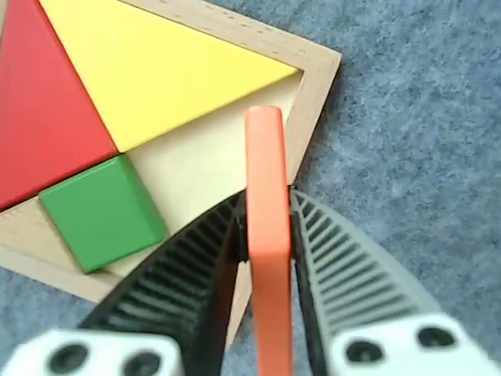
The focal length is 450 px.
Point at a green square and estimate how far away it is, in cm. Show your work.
Location: (102, 209)
Endpoints: (61, 236), (148, 192)
Span in pixels = sqrt((148 - 61)^2 + (236 - 192)^2) = 97 px
Physical span: about 3.8 cm
Distance from the camera = focal length * physical span / span in pixels = 450 * 3.8 / 97 = 17.6 cm
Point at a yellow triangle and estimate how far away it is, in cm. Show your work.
Location: (152, 63)
Endpoints: (113, 140), (160, 16)
Span in pixels = sqrt((160 - 113)^2 + (140 - 16)^2) = 133 px
Physical span: about 4.6 cm
Distance from the camera = focal length * physical span / span in pixels = 450 * 4.6 / 133 = 15.6 cm
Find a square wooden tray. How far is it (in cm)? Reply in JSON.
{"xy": [319, 88], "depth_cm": 14.8}
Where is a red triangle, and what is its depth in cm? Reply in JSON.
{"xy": [32, 107], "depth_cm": 15.9}
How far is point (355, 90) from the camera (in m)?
0.156
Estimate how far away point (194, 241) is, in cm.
10.4
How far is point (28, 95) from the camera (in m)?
0.158
